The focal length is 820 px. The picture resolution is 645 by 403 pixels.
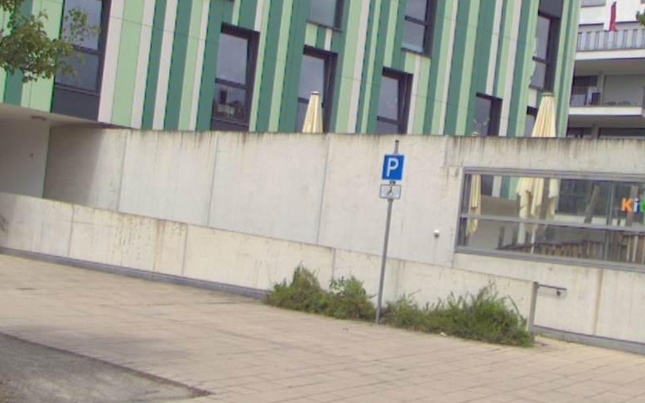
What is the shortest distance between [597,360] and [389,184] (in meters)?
4.38

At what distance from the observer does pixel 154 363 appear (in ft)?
25.4

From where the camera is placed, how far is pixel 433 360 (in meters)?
9.83

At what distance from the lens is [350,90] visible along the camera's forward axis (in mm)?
24956

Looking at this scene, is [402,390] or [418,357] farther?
[418,357]

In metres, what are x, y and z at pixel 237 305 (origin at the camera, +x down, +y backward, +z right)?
(1.72, -13.97, -1.45)

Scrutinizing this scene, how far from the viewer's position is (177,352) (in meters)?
8.47

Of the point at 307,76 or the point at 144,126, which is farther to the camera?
the point at 307,76

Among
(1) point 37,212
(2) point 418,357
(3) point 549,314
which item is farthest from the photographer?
(1) point 37,212

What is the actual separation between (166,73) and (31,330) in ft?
45.4

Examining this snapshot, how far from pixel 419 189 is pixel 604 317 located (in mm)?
4212

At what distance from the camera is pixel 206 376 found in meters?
7.46

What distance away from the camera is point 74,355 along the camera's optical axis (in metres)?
7.90

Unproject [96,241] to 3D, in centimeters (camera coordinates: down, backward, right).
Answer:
(88, -1867, -510)

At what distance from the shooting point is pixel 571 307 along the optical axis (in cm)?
1361

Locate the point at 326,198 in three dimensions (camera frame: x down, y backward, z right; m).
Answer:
(-0.05, -16.94, 0.10)

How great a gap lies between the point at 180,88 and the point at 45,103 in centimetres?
357

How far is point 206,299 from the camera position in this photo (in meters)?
14.4

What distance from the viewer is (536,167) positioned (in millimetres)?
14293

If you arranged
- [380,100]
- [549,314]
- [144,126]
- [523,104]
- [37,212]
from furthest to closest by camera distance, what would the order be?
[523,104] → [380,100] → [144,126] → [37,212] → [549,314]

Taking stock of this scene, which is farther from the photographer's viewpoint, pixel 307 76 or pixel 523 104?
pixel 523 104

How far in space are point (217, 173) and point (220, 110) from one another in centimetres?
497

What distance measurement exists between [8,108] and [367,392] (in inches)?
654
